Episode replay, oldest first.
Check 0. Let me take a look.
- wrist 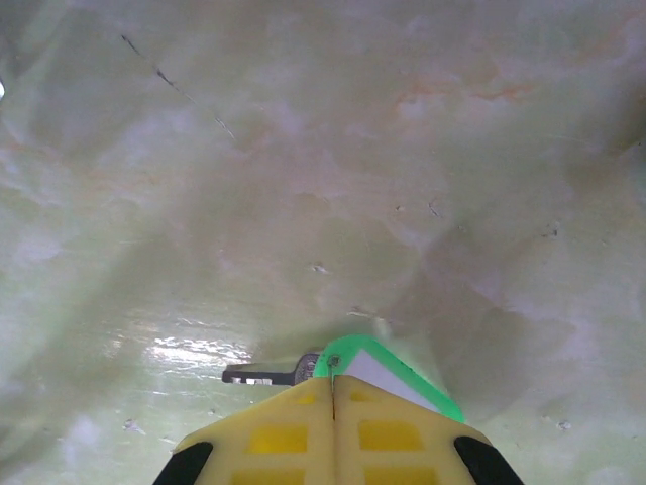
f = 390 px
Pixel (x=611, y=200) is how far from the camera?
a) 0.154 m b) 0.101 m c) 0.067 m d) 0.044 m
b
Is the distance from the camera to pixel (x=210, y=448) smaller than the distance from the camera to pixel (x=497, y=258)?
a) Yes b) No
a
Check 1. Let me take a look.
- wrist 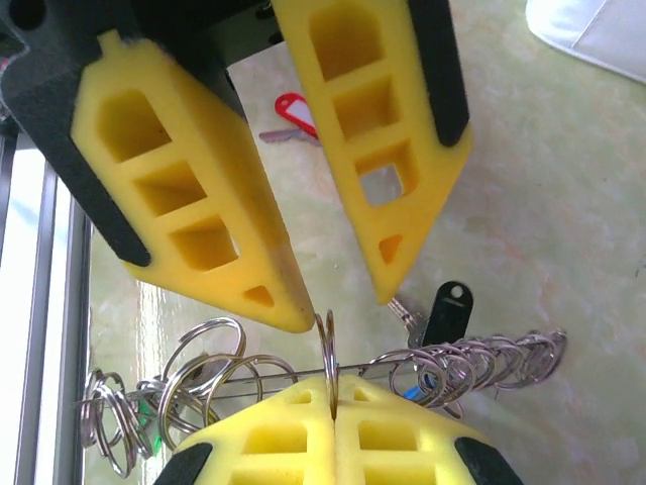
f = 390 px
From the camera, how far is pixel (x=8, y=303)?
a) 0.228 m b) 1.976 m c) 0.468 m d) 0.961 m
a
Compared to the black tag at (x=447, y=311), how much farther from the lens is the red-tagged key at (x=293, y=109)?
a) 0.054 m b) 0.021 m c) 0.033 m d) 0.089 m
a
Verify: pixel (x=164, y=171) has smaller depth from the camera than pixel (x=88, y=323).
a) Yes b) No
a
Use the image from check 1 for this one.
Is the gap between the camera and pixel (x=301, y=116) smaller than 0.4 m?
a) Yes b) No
a
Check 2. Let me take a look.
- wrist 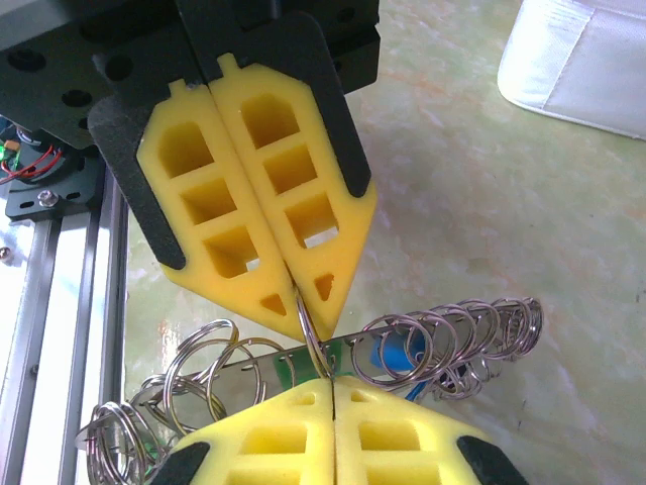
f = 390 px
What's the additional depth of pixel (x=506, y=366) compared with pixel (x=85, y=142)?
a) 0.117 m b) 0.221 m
a
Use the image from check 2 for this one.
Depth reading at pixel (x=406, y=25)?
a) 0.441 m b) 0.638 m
a
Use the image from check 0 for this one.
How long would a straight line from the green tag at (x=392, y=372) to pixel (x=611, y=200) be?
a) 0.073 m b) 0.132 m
a
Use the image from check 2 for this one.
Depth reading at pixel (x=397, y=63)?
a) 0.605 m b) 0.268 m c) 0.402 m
c
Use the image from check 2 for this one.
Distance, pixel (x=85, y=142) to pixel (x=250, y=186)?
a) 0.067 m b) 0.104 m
a
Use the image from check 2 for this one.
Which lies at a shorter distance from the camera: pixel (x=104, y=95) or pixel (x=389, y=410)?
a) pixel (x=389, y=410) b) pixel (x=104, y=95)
a
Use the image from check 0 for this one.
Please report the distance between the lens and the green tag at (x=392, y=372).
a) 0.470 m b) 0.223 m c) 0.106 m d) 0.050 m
c
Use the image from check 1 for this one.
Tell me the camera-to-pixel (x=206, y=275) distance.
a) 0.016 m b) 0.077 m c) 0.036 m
b
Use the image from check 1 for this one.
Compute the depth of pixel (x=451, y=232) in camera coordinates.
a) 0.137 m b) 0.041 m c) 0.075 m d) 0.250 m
d
